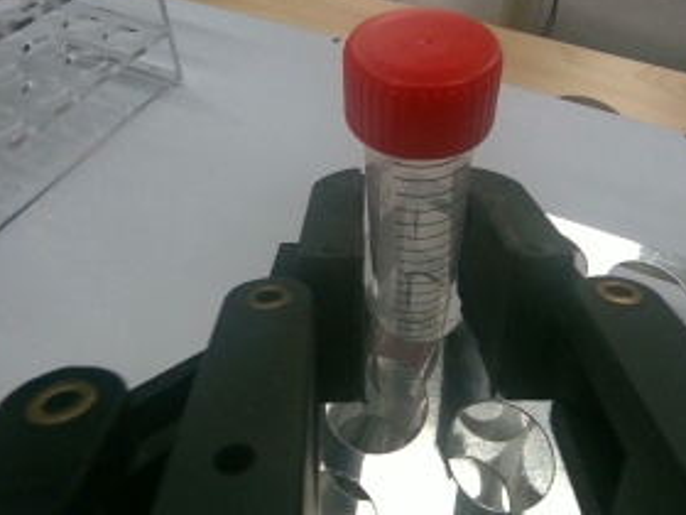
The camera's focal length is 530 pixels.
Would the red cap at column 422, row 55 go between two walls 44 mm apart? Yes.
